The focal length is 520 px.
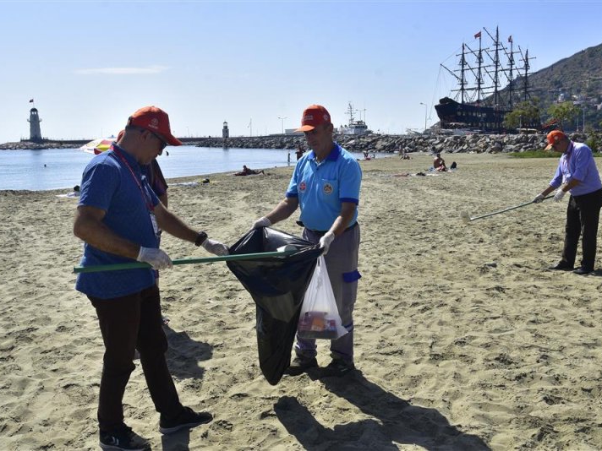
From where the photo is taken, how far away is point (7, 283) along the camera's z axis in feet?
19.9

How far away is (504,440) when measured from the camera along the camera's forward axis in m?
2.86

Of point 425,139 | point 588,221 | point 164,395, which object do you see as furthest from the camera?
point 425,139

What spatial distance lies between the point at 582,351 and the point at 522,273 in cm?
228

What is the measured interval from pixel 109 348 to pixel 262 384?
4.09 feet

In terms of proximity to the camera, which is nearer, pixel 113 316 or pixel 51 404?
pixel 113 316

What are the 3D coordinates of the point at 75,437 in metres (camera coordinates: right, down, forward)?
(-1.30, 1.22, 2.97)

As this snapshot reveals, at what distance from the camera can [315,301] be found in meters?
3.36

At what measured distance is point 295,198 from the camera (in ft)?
12.6

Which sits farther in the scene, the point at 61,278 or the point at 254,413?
the point at 61,278

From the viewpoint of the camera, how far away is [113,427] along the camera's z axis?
2.78 m

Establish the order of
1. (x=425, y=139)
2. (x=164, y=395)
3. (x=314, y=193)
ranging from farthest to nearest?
(x=425, y=139) > (x=314, y=193) > (x=164, y=395)

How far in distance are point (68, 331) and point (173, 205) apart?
9.09 metres

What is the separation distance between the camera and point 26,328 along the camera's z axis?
4.62 meters

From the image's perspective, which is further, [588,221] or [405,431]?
[588,221]

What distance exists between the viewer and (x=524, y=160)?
92.1 feet

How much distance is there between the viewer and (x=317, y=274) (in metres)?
3.36

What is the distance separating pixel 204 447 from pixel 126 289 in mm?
995

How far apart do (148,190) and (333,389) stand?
5.81ft

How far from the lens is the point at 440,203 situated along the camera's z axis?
486 inches

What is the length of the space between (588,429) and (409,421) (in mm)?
962

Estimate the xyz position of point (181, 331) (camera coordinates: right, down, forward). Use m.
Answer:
(-1.05, 0.93, 4.56)

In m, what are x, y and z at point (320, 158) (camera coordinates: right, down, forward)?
(0.13, -0.45, 3.52)
